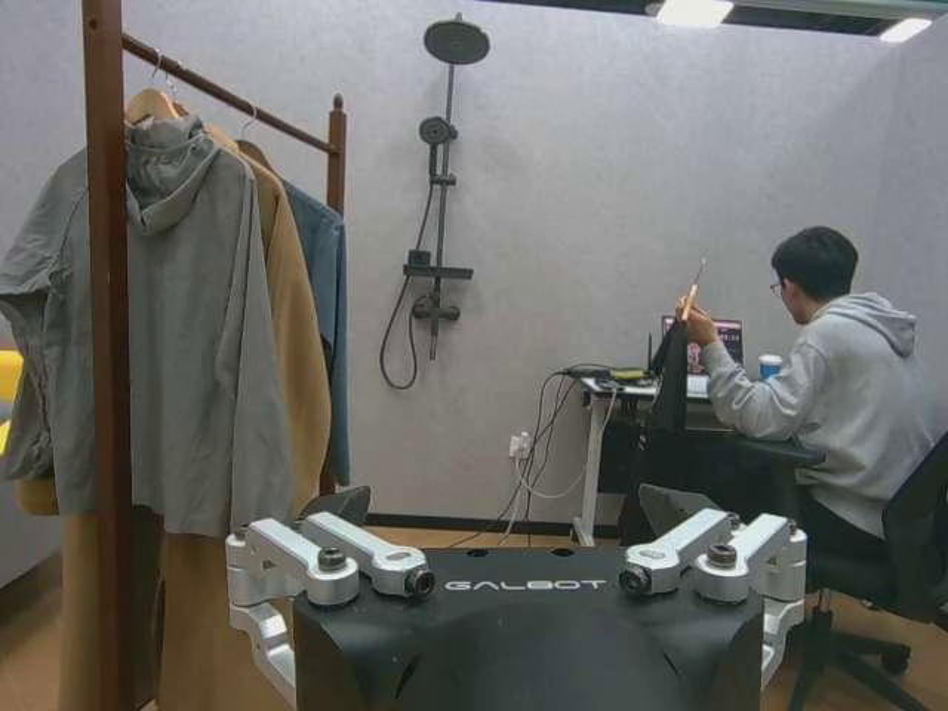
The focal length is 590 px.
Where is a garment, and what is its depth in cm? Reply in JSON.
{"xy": [850, 396], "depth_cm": 137.7}
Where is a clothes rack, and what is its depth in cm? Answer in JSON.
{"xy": [104, 37], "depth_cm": 86.0}
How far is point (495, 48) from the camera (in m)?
2.28
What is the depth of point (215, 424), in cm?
95.6
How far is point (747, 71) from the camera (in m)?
2.32
